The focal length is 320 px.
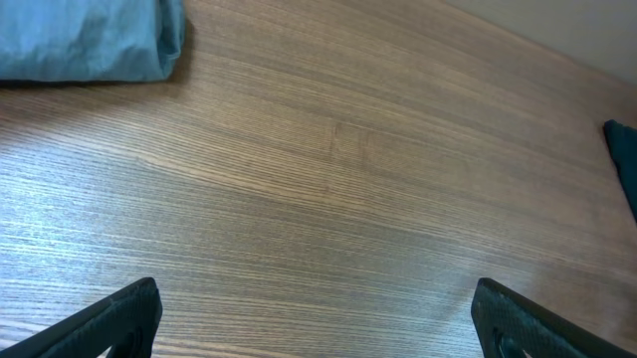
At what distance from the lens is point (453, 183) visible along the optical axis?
1.184 ft

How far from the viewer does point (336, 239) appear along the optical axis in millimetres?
290

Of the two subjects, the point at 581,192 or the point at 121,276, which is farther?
the point at 581,192

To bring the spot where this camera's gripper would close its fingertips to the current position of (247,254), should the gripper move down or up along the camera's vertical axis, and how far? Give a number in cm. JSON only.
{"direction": "down", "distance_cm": 2.6}

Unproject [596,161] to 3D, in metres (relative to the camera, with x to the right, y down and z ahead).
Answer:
(0.408, -0.027, 0.470)

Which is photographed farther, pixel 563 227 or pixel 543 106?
pixel 543 106

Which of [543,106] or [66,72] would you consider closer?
[66,72]

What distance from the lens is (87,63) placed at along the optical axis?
9.15 inches

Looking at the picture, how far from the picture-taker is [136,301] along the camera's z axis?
8.3 cm

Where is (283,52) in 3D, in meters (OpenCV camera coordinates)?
(-0.039, -0.139, 0.351)

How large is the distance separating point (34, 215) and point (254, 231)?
0.153 meters

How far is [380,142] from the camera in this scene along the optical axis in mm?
348

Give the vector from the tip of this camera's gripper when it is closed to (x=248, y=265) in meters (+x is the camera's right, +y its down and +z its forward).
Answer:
(-0.055, 0.034, 0.162)

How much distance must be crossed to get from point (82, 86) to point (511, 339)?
1.084 ft

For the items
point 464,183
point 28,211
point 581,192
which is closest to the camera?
point 28,211

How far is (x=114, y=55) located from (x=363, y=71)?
0.826ft

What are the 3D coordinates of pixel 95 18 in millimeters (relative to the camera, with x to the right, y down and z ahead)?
(-157, -114, 224)

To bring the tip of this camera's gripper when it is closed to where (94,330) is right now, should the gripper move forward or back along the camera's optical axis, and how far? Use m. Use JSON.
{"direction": "back", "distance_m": 0.027}

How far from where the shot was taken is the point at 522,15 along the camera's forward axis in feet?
1.641

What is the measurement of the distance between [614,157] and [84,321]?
0.649 meters

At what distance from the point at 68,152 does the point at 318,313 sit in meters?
0.231

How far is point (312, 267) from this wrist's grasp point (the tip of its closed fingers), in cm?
18.2

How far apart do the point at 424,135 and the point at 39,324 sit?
0.373m

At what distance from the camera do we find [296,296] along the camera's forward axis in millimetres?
259

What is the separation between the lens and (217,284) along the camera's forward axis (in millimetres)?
244

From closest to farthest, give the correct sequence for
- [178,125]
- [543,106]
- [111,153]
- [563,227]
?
[111,153], [178,125], [563,227], [543,106]

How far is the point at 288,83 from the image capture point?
13.31 inches
